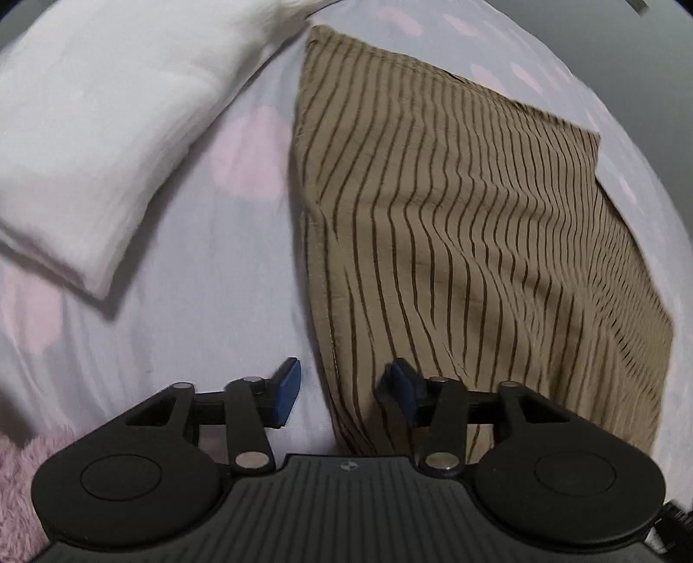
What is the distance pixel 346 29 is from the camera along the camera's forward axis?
0.262 meters

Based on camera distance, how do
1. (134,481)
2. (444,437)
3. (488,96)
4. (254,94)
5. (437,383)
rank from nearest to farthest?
(134,481) < (444,437) < (437,383) < (254,94) < (488,96)

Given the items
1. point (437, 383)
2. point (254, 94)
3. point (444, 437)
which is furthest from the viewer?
point (254, 94)

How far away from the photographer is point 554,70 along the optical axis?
1.599 feet

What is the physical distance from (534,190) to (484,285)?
136mm

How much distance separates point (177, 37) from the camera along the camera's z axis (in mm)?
121

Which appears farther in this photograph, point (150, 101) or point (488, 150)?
point (488, 150)

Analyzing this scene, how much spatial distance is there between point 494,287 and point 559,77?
0.690 meters

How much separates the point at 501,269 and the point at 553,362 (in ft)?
0.269

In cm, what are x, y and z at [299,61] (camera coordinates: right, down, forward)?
(-3.9, -18.7, 21.5)

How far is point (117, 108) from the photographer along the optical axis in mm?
101

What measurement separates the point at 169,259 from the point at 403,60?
27.5cm

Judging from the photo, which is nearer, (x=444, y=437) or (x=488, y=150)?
(x=444, y=437)

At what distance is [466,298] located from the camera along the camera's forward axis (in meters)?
0.171

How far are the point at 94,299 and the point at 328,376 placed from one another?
0.131 meters

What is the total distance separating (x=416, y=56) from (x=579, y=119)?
397 millimetres

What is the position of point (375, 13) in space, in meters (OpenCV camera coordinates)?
(0.038, -0.359, 0.303)

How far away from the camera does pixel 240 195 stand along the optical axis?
0.551 ft

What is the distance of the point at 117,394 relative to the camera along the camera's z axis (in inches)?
4.85

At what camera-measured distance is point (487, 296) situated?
17.1 centimetres

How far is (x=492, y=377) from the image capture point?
6.27 inches

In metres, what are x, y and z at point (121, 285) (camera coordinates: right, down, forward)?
(-0.118, 0.001, 0.135)

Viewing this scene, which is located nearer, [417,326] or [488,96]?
[417,326]
